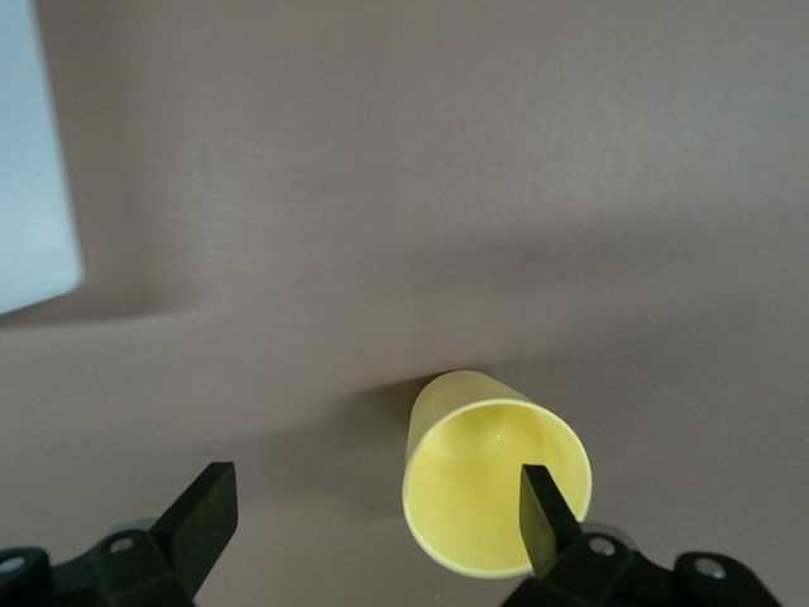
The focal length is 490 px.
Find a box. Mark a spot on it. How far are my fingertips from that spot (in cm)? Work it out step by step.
Where the fingertips would meet: pixel (377, 494), depth ≈ 16.4 cm
Box: pixel (30, 153), depth ≈ 24.1 cm
Ahead = object depth − fingertip depth = 24.1 − 16.4 = 7.7 cm
Right of the fingertips ≈ -17.7 cm
Down from the fingertips ≈ -13.9 cm
Total distance = √(ahead² + right² + down²) = √(7.7² + (-17.7)² + (-13.9)²) = 23.8 cm
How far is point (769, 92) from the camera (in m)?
0.27
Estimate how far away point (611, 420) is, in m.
0.28
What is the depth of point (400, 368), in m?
0.27
